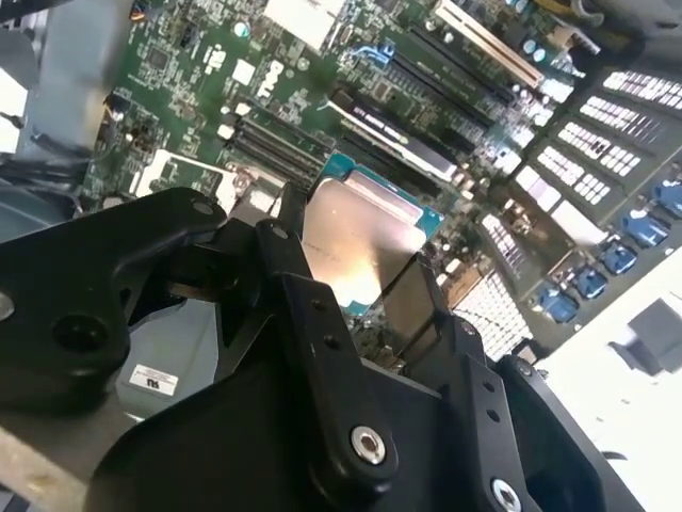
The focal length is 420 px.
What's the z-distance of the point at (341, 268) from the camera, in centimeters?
15 cm, roughly.
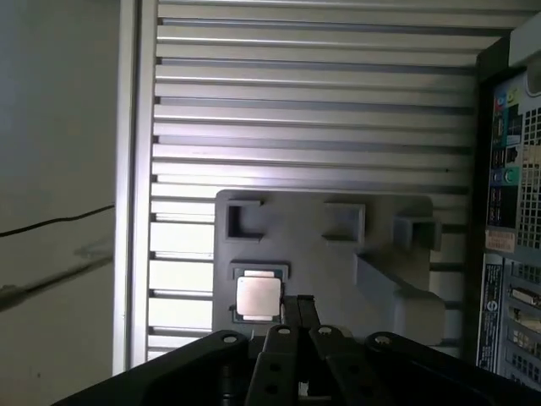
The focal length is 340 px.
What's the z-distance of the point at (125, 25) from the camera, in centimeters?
34 cm, roughly.
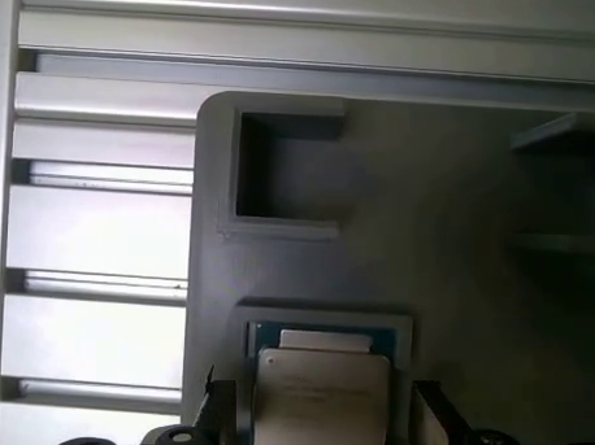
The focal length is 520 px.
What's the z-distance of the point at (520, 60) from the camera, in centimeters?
18 cm, roughly.
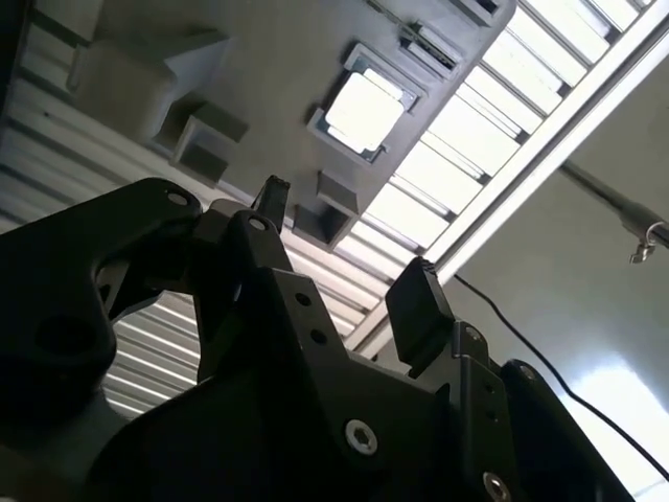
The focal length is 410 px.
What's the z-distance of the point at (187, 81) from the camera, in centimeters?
21 cm, roughly.
